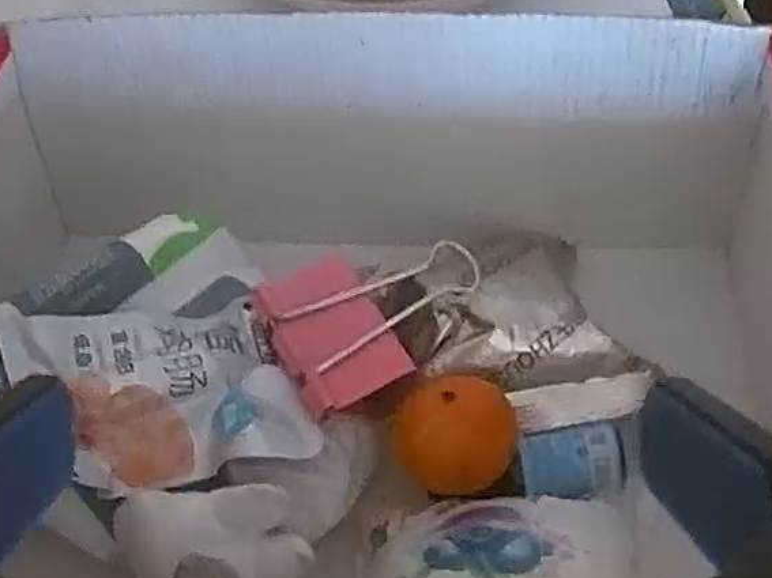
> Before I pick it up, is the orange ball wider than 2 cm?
Yes.
